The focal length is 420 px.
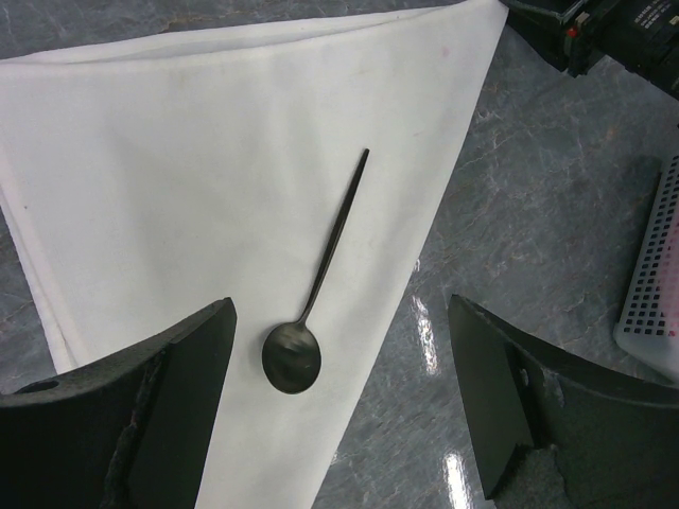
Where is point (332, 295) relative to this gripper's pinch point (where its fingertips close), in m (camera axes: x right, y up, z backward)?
(-0.009, -0.014, -0.196)

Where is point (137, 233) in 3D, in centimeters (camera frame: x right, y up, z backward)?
(-14.2, 1.5, -28.2)

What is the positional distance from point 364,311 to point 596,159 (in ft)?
1.175

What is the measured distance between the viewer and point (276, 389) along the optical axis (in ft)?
1.064

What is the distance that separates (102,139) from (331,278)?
0.191 m

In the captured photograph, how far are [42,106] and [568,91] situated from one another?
1.655 feet

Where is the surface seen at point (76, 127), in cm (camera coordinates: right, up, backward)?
(-17.4, 8.3, -26.6)

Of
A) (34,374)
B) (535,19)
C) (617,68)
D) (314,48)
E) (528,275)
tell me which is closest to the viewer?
(34,374)

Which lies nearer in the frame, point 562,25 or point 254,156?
point 254,156

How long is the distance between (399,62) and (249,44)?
0.135 m

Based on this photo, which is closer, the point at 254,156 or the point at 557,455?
the point at 557,455

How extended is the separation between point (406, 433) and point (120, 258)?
282 millimetres

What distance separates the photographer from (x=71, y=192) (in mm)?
265

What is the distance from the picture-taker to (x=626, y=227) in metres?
0.523

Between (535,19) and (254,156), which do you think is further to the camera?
(535,19)

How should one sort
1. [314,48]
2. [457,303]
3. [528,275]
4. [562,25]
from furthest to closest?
[528,275] → [562,25] → [314,48] → [457,303]

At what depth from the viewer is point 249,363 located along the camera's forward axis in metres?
0.316

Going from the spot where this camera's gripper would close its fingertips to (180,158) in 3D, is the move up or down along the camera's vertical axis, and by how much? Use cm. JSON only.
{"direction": "up", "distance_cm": 8.8}

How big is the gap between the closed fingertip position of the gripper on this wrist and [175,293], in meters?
0.186

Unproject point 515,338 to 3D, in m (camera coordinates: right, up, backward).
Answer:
(0.042, -0.020, -0.102)

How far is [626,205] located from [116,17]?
57.5 cm

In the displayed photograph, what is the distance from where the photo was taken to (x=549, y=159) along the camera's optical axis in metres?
0.460

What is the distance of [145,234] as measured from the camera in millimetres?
284

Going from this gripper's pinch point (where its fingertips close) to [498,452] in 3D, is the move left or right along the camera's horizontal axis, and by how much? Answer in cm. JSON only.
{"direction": "right", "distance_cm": 3.9}

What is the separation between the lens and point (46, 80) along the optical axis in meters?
0.259

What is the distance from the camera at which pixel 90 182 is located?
27.0 cm

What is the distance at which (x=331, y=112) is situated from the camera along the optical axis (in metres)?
0.343
